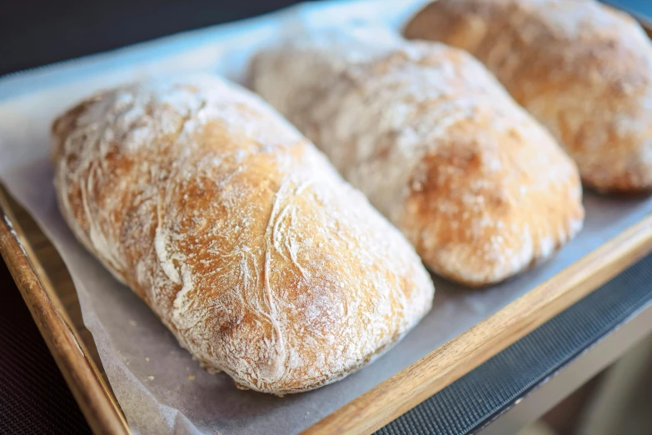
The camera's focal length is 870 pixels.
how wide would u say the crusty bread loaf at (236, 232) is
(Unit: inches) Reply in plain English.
A grasp on the crusty bread loaf at (236, 232) requires a jaw opening of about 4.6 inches.
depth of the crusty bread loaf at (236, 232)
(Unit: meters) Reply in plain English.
The crusty bread loaf at (236, 232) sits 0.429 meters from the camera.
